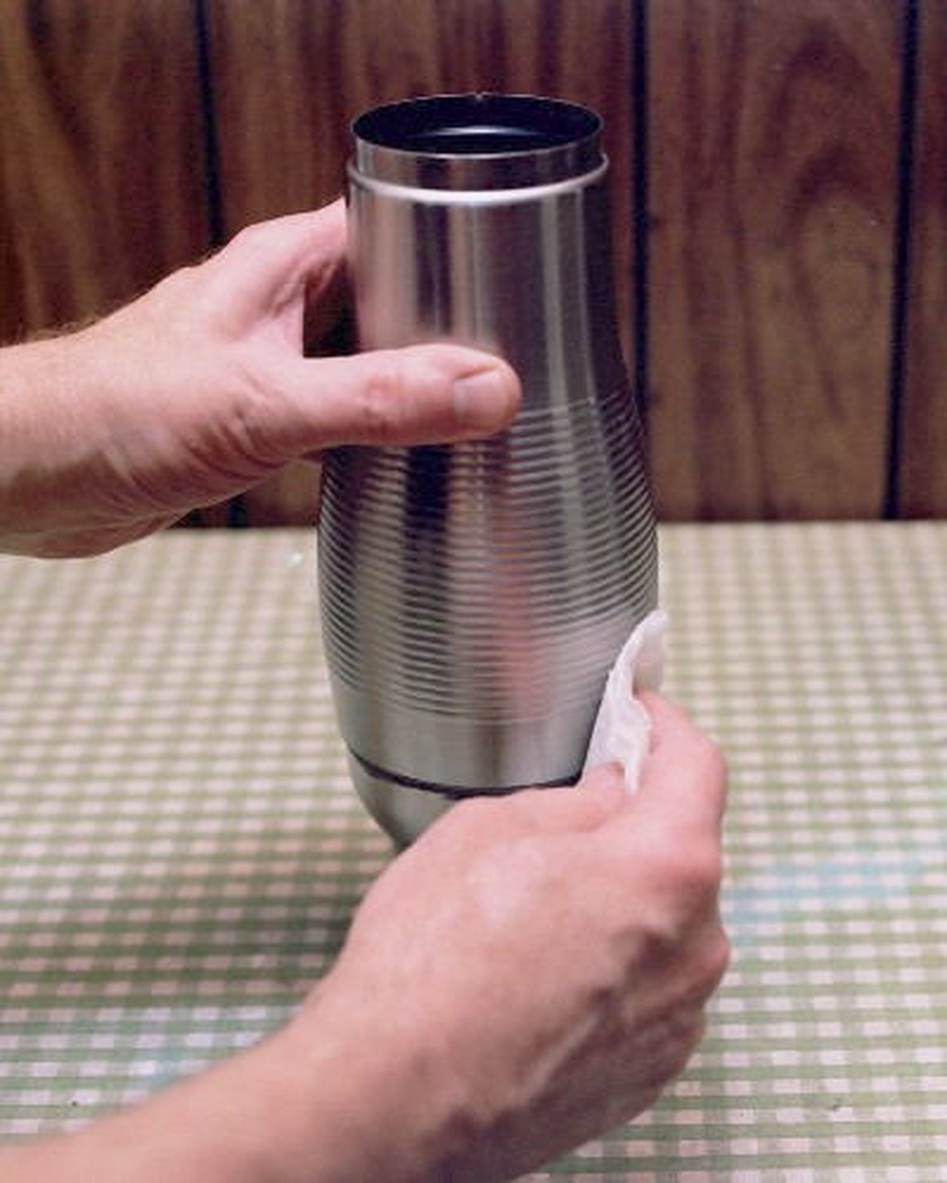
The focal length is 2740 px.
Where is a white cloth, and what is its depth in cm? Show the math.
Pixel: (623, 706)
Edge pixels: (628, 789), (654, 611)
Size in the image = sqrt((654 - 628)^2 + (789 - 611)^2) = 180 px
Actual size ≈ 4.8 cm
Depth = focal length * actual size / size in the image = 2740 * 4.8 / 180 = 73.1 cm
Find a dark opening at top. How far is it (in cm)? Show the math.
Pixel: (477, 140)
Edge pixels: (356, 143), (597, 140)
Size in the image = sqrt((597 - 356)^2 + (143 - 140)^2) = 241 px
Actual size ≈ 6.5 cm
Depth = focal length * actual size / size in the image = 2740 * 6.5 / 241 = 73.9 cm
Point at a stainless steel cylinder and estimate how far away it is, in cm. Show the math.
Pixel: (512, 507)
Edge pixels: (469, 791), (498, 95)
Size in the image = sqrt((498 - 469)^2 + (791 - 95)^2) = 697 px
Actual size ≈ 18.5 cm
Depth = focal length * actual size / size in the image = 2740 * 18.5 / 697 = 72.7 cm
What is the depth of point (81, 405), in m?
0.794
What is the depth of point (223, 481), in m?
0.795
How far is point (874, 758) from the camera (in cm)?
92.6
